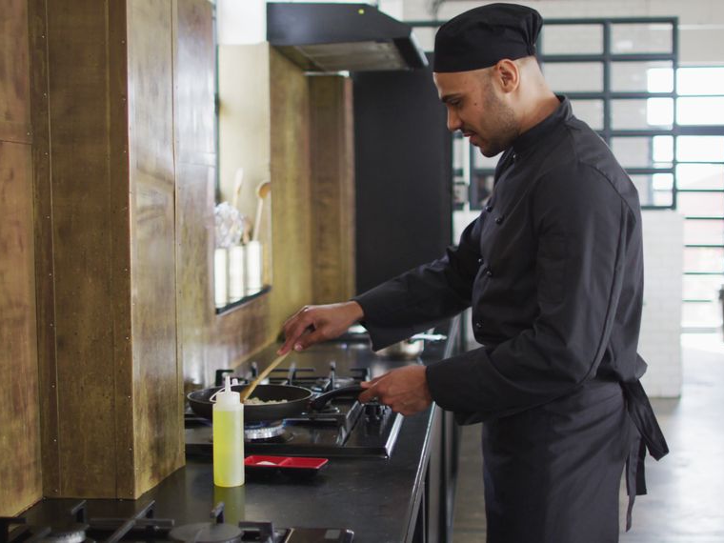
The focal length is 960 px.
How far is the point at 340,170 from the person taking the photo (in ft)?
15.0

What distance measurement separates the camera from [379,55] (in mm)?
3887

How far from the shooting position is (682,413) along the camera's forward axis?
6.49m

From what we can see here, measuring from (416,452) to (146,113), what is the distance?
3.03 feet

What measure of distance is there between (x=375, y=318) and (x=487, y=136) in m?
0.59

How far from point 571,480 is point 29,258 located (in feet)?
3.56

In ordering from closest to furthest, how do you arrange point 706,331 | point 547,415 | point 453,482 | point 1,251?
point 1,251 < point 547,415 < point 453,482 < point 706,331

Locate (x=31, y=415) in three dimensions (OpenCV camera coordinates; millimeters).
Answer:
(-569, 249, 1659)

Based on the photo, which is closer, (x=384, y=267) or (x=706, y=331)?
(x=384, y=267)

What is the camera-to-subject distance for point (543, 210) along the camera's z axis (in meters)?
1.77

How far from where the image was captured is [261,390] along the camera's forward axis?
7.45ft

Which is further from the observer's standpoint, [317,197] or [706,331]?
[706,331]

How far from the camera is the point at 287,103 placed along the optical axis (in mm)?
4011

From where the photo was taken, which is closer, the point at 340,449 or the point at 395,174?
the point at 340,449

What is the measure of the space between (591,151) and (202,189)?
3.41 feet

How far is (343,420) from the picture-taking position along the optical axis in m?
2.27

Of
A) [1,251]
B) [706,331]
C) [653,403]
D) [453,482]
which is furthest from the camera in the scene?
[706,331]

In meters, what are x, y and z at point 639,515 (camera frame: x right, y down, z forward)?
(1.26, 1.11, 4.38)

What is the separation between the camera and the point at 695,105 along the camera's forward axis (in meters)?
10.9

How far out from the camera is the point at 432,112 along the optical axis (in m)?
4.81

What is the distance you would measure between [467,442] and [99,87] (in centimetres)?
453

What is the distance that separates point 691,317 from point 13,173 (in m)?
10.3

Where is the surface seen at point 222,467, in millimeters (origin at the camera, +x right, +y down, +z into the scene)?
(-262, 367, 1809)
